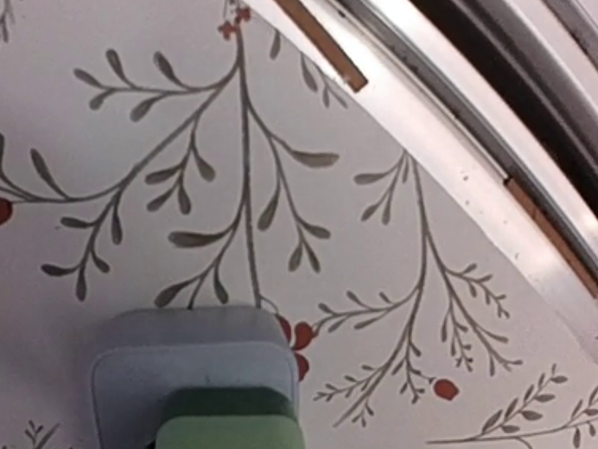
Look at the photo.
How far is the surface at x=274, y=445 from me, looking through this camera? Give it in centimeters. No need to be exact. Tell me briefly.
The camera sees the surface at x=274, y=445 at a depth of 8cm.
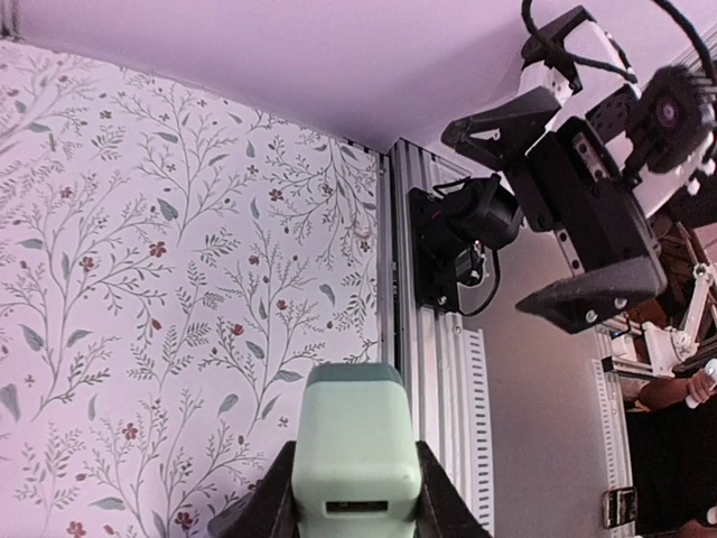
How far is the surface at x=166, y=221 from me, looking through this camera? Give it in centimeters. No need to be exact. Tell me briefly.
The camera sees the surface at x=166, y=221 at a depth of 37cm.
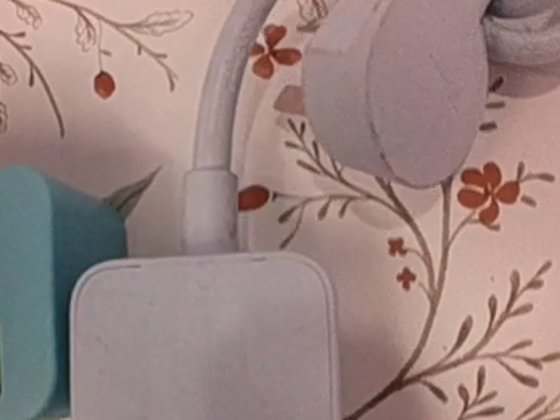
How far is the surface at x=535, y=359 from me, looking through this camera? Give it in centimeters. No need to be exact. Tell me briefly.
The camera sees the surface at x=535, y=359 at a depth of 10cm.
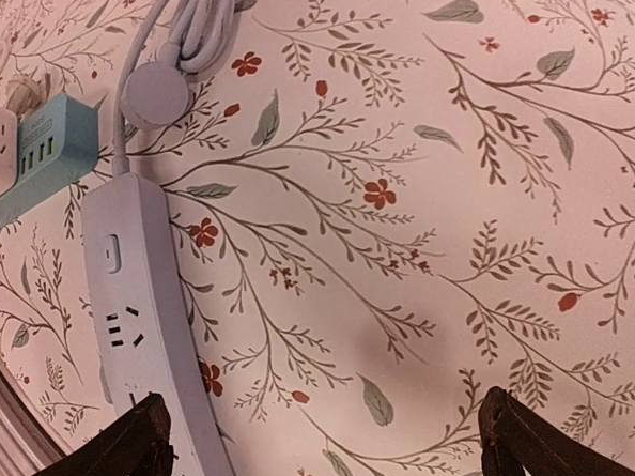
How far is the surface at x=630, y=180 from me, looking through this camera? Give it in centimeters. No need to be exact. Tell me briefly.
The camera sees the surface at x=630, y=180 at a depth of 14cm.
